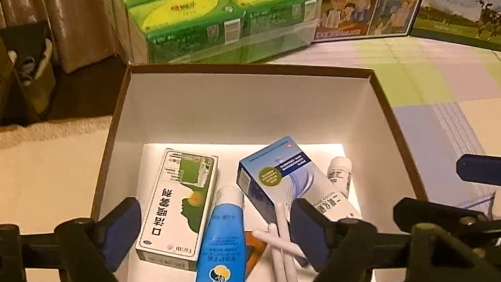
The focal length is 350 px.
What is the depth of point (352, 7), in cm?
51.3
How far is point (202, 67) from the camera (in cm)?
32.9
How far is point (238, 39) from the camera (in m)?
0.45
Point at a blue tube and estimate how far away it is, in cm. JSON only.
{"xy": [221, 269], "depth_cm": 28.3}
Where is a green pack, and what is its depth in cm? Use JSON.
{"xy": [187, 27], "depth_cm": 40.6}
